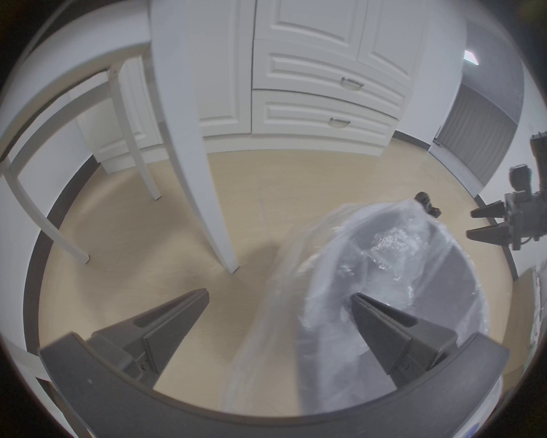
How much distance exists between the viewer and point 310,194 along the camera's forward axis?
18.85 inches

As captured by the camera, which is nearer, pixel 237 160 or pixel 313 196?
pixel 313 196

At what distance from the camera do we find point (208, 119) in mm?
480

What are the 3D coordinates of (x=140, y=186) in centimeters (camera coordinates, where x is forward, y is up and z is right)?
(45.2, 13.2, -52.0)

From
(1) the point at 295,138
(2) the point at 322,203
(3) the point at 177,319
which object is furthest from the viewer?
(1) the point at 295,138

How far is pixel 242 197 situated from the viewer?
1.466 feet

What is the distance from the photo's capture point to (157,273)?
0.277 metres

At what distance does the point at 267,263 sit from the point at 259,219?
0.405 ft

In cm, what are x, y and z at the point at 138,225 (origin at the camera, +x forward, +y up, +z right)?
(34.8, -1.6, -40.4)

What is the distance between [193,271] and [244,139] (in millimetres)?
553

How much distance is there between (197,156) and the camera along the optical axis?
10.3 centimetres

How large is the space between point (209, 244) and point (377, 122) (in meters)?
0.920

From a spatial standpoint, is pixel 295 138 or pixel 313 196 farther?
pixel 295 138

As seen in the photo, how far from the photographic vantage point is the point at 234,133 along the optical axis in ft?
1.806

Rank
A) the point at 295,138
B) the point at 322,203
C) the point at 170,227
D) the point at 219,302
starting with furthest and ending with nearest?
the point at 295,138, the point at 322,203, the point at 170,227, the point at 219,302

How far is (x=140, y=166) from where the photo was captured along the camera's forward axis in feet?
1.025

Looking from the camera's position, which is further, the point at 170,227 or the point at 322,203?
the point at 322,203

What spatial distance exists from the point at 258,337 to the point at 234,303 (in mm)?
79

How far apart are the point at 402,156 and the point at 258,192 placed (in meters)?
1.225

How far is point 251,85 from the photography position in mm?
412

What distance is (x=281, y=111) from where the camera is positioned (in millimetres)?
510

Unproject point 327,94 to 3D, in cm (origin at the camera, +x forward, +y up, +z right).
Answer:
(46.2, 50.1, 21.9)

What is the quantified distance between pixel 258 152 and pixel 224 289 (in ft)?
1.865
